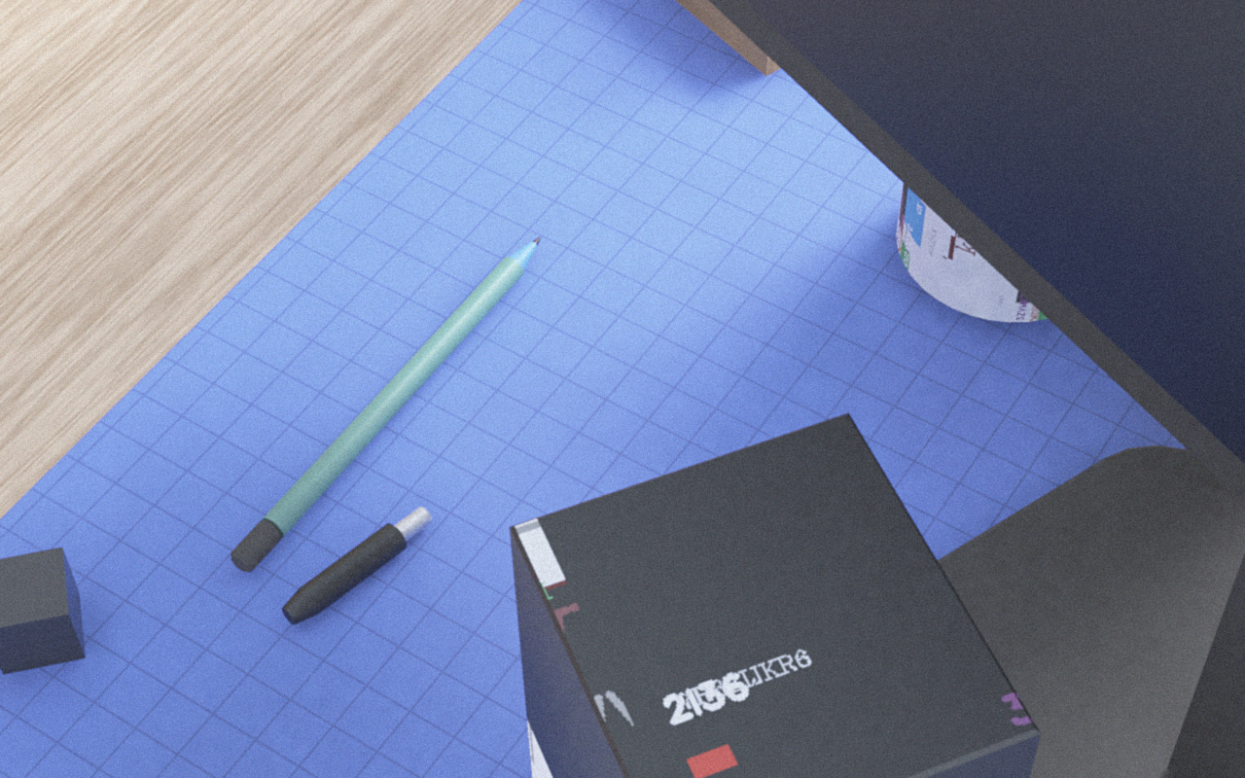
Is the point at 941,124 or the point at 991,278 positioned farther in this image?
the point at 991,278

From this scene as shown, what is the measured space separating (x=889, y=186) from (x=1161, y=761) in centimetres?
21.6

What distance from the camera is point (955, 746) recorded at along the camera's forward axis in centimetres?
35.7

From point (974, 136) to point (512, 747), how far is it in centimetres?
20.4

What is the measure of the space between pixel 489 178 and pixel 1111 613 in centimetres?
24.1

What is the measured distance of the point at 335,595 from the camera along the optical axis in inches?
23.61

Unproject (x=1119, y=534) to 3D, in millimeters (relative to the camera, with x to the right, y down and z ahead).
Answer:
(134, 39, 603)

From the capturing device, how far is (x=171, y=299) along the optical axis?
4.008ft

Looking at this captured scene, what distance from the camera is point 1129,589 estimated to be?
59.2cm

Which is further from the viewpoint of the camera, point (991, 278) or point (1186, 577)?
point (991, 278)

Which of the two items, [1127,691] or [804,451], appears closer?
[804,451]

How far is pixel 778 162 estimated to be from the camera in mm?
706

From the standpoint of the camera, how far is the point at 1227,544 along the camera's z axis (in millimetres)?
601

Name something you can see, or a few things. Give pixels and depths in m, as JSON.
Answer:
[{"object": "pen", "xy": [379, 411], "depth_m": 0.636}]

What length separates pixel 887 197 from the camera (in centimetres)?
69.6

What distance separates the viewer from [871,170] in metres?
0.704

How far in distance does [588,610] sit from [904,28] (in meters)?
0.173

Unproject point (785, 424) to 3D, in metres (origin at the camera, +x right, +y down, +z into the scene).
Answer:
(0.047, 0.010, 0.641)
